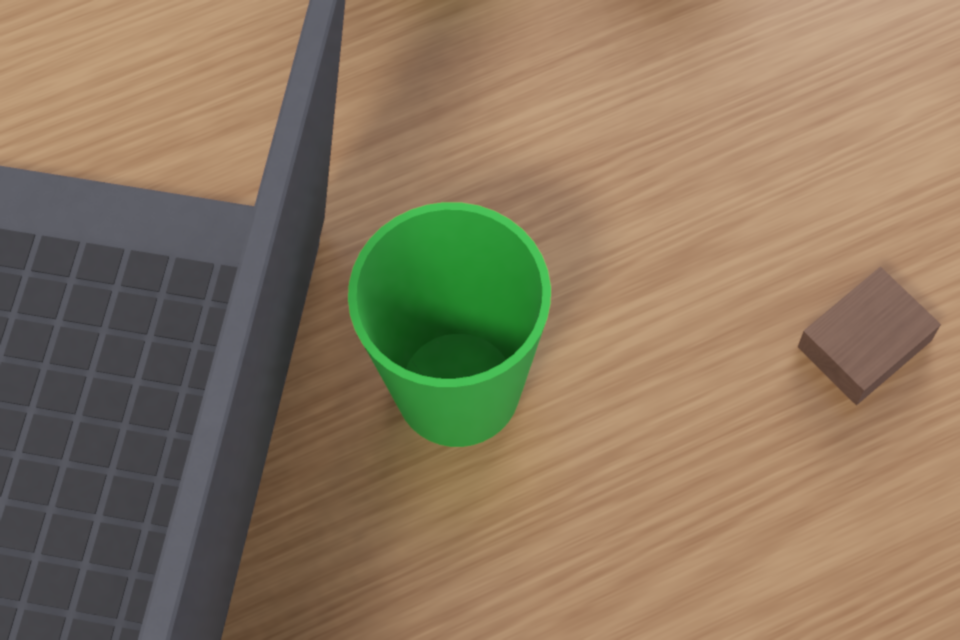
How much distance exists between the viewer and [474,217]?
0.626m

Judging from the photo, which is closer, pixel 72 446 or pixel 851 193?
pixel 72 446

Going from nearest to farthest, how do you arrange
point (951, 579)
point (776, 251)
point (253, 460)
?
1. point (253, 460)
2. point (951, 579)
3. point (776, 251)

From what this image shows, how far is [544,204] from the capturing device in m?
0.728

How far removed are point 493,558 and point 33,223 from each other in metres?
0.236

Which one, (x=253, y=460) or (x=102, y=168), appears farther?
(x=102, y=168)

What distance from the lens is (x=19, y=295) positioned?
70.3 cm

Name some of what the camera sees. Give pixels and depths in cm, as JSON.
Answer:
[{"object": "block", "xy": [868, 335], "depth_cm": 68.3}]

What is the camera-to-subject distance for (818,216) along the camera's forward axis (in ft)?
2.373

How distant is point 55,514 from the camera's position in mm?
665

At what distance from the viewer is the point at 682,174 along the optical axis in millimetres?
733

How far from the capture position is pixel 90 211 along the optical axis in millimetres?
718

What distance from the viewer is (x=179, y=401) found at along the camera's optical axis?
0.683 metres

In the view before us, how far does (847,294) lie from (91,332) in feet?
0.992

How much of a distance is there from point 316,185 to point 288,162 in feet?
0.388

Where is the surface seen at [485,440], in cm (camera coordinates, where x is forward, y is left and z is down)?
(68.6, -0.2, 4.8)

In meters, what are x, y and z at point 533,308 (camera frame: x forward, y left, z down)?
(0.632, -0.020, -0.004)

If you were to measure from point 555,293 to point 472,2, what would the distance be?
146mm
